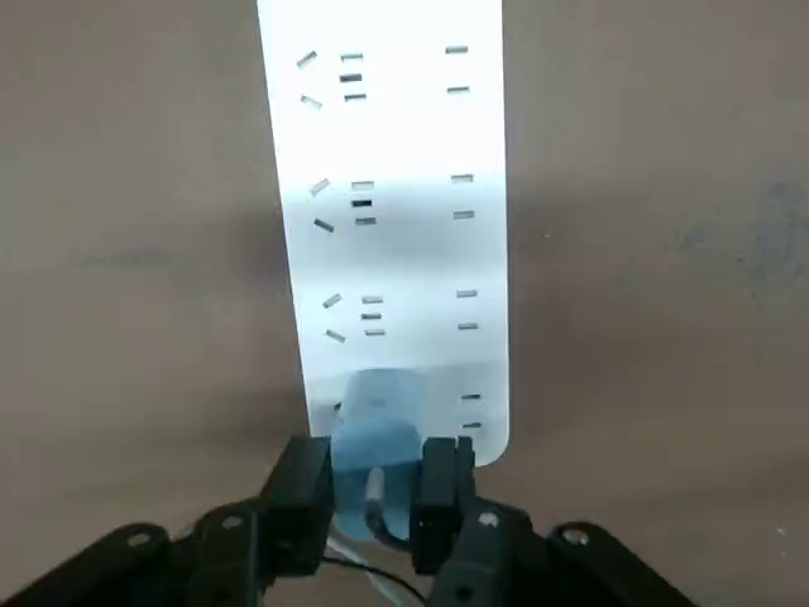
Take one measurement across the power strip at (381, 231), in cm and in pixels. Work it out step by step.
Actual size ~ 8.0 cm
Edges: (284, 234), (506, 229)
Apparent size = sqrt((506 - 284)**2 + (234 - 229)**2) = 222 px
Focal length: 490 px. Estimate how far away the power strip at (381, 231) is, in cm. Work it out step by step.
Depth = focal length * actual size / apparent size = 490 * 8.0 / 222 = 17.7 cm
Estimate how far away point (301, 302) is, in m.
0.18
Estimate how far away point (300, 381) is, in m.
0.21
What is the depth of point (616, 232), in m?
0.20
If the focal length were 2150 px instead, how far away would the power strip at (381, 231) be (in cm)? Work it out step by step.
Depth = focal length * actual size / apparent size = 2150 * 8.0 / 222 = 77.5 cm
